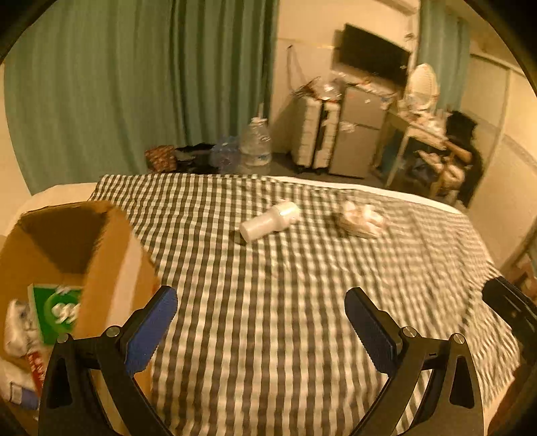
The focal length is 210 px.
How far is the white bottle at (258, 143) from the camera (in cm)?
148.4
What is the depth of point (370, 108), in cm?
123.2
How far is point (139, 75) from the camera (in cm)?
92.6
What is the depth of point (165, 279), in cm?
26.7
